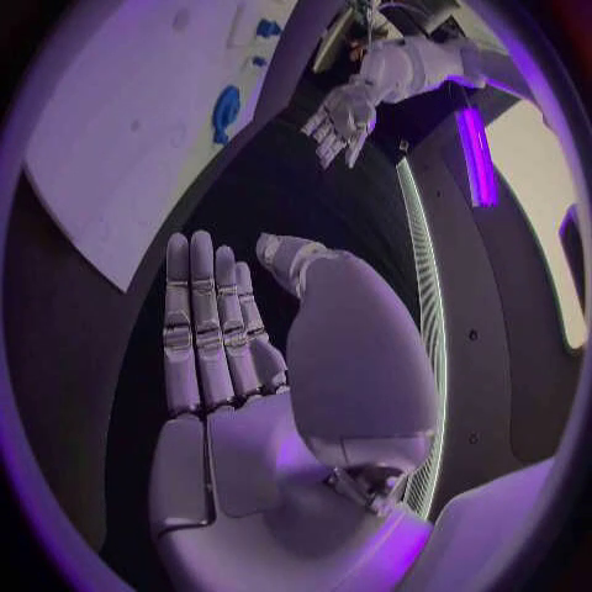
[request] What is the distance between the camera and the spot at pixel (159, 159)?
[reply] It's about 12.7 cm away.
